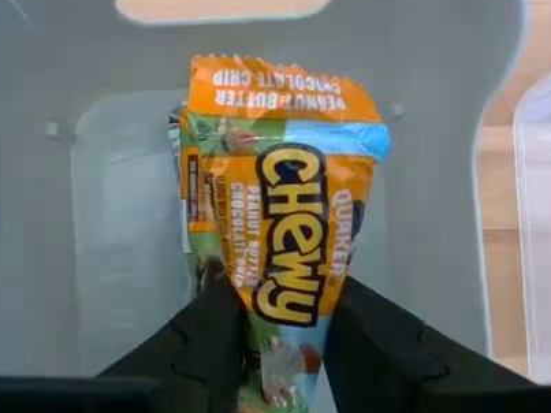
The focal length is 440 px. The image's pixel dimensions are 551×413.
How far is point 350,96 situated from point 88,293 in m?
0.127

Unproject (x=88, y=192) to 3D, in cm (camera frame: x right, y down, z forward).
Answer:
(-7.3, -0.6, 16.4)

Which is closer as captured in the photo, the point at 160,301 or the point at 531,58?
the point at 160,301

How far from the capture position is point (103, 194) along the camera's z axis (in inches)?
6.50

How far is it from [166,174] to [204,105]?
0.091 meters

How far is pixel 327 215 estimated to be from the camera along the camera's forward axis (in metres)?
0.083

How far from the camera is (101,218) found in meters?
0.165

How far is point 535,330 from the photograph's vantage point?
0.639ft

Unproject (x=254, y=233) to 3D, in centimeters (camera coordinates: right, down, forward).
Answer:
(-0.4, 0.5, 8.3)

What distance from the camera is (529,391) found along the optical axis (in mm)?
39

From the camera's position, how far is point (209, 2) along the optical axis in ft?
0.583

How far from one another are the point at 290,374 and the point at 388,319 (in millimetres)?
24

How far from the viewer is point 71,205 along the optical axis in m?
0.163

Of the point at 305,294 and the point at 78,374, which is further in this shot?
the point at 78,374

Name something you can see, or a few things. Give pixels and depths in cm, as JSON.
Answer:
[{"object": "orange Chewy bar", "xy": [282, 193], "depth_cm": 8.2}]

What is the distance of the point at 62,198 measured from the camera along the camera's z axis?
0.513 ft

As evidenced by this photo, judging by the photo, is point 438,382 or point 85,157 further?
point 85,157

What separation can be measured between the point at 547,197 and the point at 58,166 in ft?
0.647
